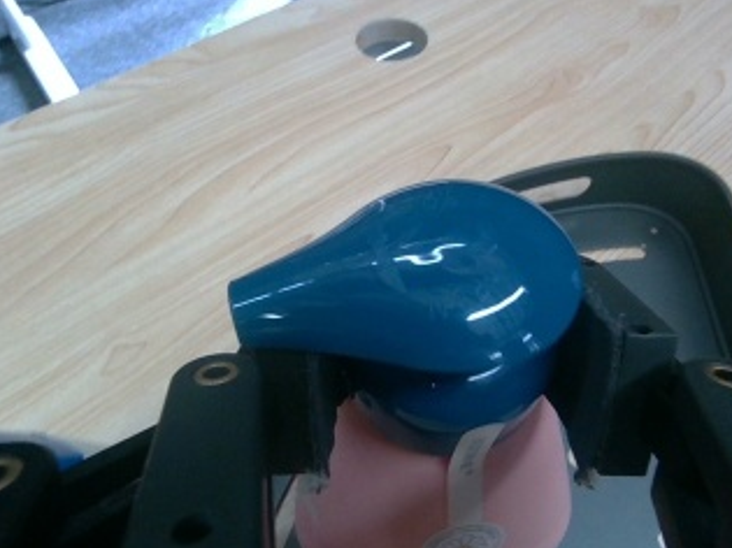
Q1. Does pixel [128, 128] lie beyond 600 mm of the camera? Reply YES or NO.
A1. NO

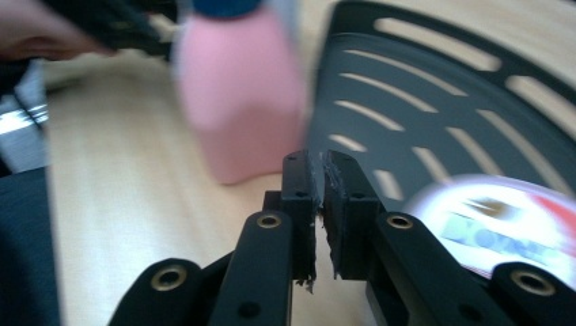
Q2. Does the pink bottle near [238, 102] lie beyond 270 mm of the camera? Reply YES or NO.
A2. NO

